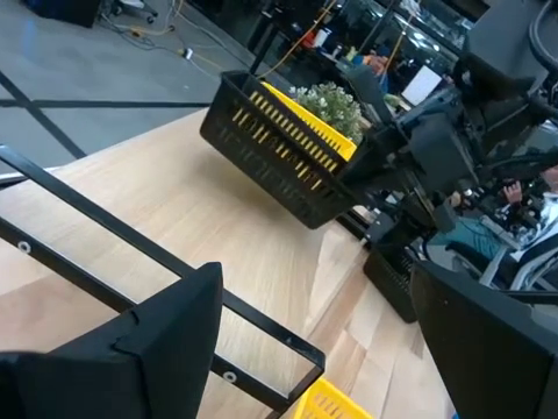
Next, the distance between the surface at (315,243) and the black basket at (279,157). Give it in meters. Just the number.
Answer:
0.09
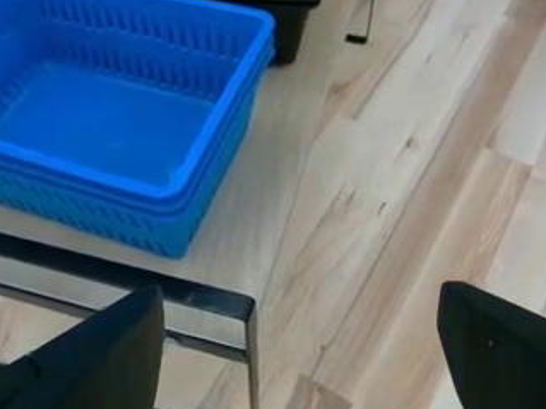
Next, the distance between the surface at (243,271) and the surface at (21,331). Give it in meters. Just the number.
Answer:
0.23
